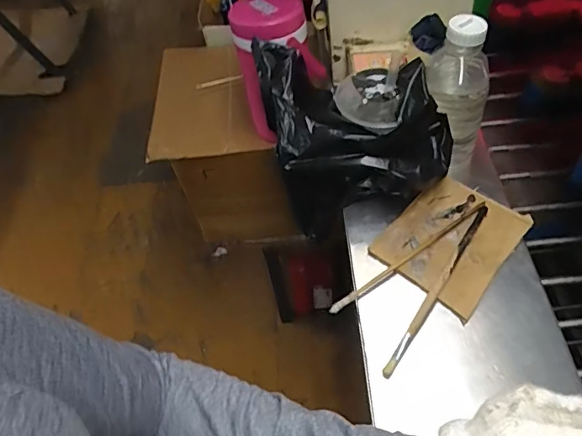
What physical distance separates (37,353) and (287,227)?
3.102ft

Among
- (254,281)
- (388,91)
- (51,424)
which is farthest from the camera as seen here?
(254,281)

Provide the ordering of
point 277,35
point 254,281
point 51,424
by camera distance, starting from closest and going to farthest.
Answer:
point 51,424
point 277,35
point 254,281

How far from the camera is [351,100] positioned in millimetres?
699

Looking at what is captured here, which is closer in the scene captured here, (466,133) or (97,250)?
(466,133)

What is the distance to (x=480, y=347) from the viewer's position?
0.604 m

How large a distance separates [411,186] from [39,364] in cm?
56.3

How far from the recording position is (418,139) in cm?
68.1

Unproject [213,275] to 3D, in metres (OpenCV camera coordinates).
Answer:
(-0.245, 0.182, 1.681)

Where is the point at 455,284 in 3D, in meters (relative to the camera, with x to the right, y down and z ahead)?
(0.209, 0.084, 0.639)

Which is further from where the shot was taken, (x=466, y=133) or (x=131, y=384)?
(x=466, y=133)

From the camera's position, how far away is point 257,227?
117.0 centimetres

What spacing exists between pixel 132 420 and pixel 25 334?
109 millimetres

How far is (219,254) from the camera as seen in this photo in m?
1.739

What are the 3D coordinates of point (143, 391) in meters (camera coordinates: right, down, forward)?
(-0.088, 0.104, 0.320)

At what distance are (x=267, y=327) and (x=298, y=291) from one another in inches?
10.20

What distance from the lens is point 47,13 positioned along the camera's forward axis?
7.925 ft

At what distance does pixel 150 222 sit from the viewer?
182.6 centimetres

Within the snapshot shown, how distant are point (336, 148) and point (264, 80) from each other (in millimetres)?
132

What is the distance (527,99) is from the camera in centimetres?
86.4

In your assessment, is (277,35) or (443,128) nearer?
(443,128)

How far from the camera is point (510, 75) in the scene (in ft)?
3.164

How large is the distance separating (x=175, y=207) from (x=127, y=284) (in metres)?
0.318
